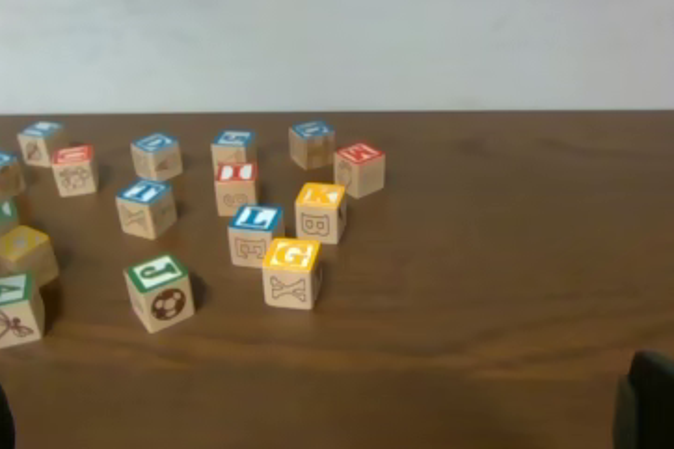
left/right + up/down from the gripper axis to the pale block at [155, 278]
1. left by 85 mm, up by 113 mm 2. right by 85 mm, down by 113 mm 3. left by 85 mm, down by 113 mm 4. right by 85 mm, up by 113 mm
3
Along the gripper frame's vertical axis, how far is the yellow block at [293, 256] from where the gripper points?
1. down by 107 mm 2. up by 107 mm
1
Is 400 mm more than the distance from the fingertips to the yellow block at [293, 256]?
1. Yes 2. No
1
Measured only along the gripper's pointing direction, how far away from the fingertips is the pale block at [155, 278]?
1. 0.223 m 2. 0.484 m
1
